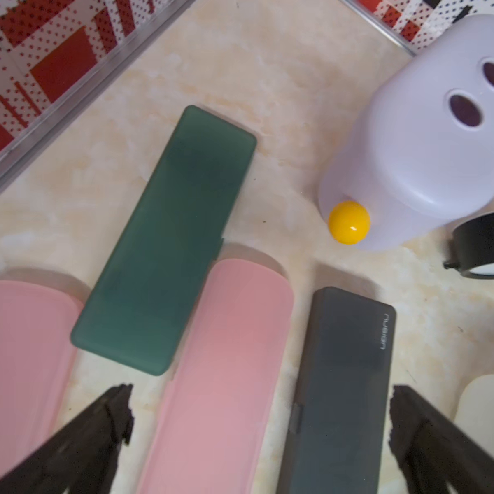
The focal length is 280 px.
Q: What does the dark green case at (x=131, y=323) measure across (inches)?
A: Around 2.6 in, I'd say.
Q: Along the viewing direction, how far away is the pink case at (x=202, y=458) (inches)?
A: The pink case at (x=202, y=458) sits about 8.1 in away.
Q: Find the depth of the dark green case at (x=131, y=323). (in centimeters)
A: 19.4 cm from the camera.
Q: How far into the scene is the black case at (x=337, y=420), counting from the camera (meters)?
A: 0.210 m.
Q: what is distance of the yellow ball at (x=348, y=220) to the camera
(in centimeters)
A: It's about 20.0 cm away.
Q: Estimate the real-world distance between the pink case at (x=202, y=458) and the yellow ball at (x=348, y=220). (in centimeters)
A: About 19.6 cm.
